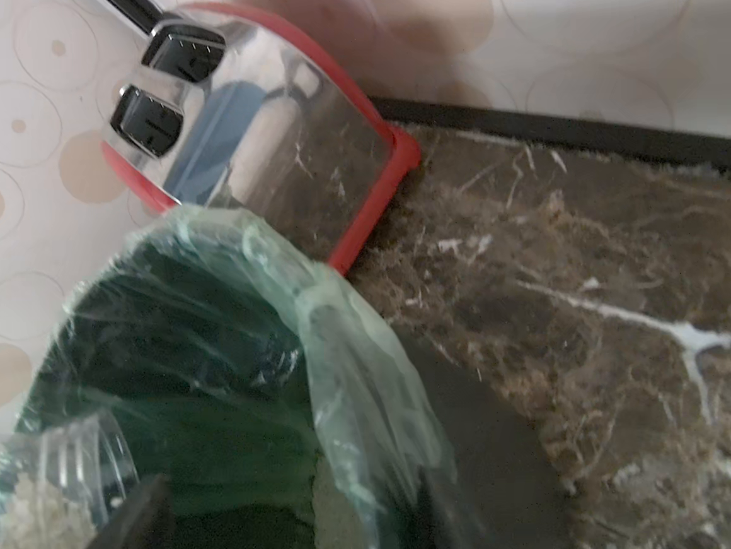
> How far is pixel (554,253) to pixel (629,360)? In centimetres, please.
7.9 cm
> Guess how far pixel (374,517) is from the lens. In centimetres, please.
8.5 cm
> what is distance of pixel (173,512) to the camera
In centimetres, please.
7.6 cm
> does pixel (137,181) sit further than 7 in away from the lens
Yes
